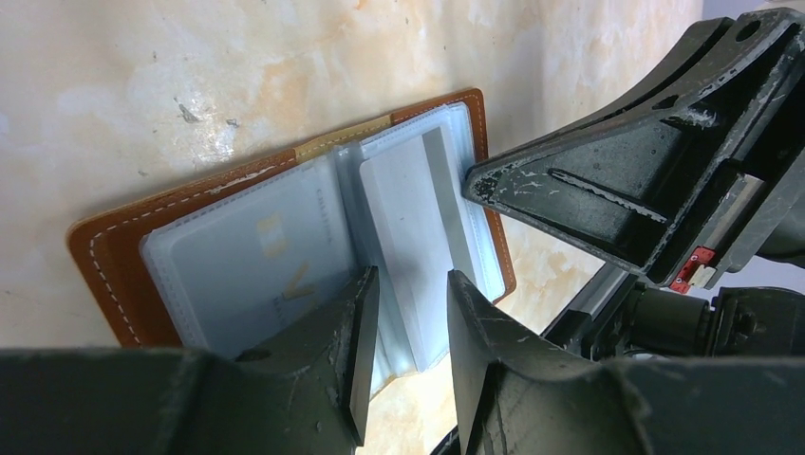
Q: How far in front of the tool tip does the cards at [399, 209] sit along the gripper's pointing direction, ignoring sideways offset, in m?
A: 0.022 m
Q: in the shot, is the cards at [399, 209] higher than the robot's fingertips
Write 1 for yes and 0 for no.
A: 1
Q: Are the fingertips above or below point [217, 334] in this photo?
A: above
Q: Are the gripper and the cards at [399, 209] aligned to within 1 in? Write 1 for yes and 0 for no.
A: 1
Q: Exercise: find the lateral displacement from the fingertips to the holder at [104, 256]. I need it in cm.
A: 7.0 cm to the left
